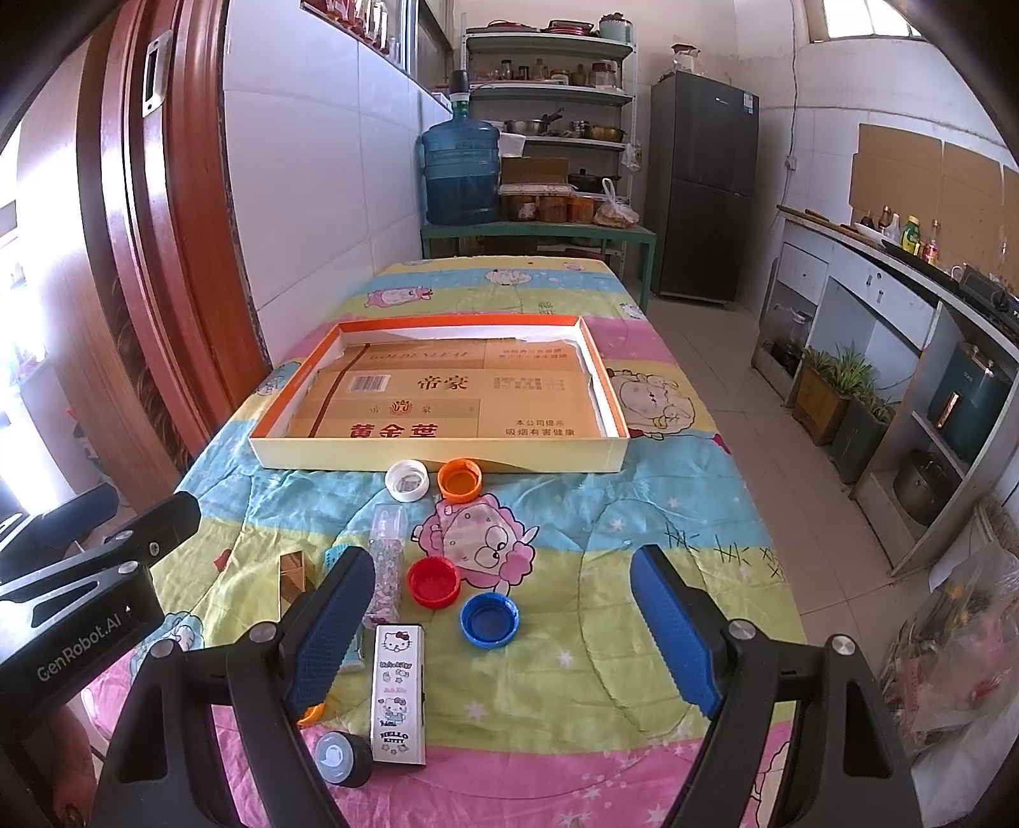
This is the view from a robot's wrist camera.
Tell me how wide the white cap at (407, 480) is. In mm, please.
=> 32 mm
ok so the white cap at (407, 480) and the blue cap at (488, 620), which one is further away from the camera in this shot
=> the white cap
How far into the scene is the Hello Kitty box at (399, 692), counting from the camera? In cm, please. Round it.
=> 16 cm
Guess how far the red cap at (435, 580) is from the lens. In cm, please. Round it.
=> 22 cm
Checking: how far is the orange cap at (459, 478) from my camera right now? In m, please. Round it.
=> 0.28 m
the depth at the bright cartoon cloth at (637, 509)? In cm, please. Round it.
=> 26 cm
